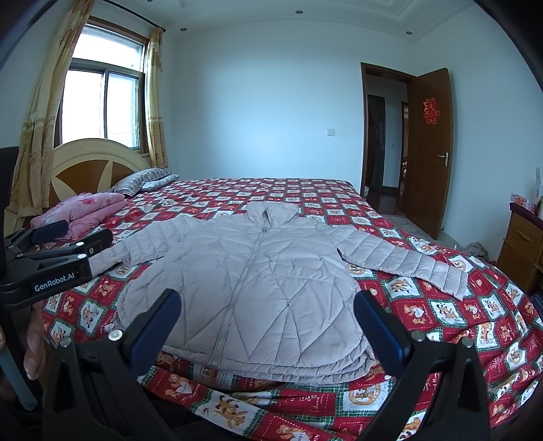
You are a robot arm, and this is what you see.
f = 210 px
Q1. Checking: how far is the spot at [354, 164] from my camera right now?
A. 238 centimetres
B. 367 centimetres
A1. A.

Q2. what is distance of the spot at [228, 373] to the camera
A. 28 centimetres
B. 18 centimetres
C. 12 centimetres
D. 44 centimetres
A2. A.

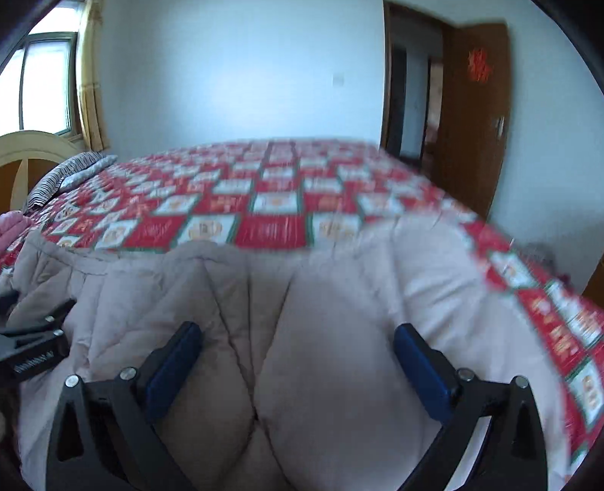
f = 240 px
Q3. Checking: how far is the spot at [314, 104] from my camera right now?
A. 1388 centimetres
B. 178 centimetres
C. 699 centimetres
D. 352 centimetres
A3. B.

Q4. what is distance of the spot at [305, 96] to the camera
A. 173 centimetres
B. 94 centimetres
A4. A.

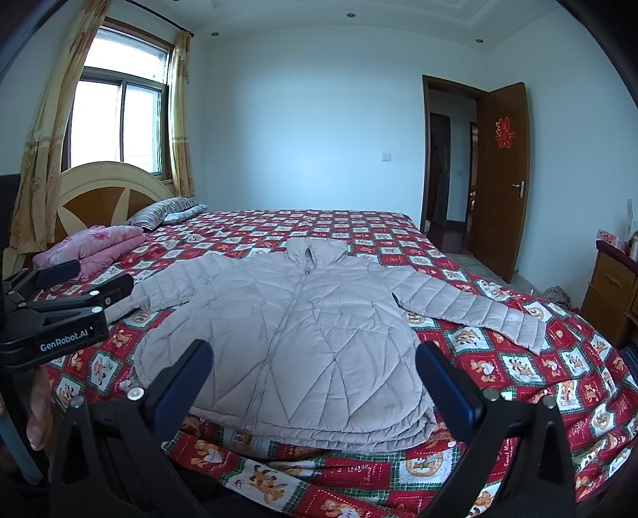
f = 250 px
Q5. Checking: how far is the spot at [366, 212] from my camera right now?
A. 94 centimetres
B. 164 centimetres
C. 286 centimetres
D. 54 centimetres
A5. B.

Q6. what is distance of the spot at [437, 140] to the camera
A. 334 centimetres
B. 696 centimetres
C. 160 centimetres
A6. A.

